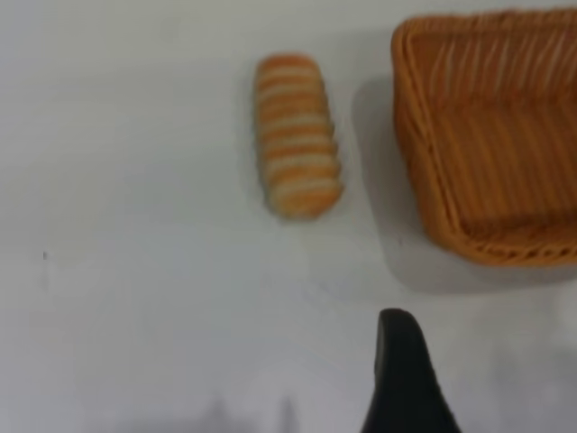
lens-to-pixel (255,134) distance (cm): 47.4
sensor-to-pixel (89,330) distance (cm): 39.7
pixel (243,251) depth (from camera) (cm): 43.4
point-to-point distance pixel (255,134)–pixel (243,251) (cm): 10.6
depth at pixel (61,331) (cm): 39.4
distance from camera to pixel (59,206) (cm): 42.7
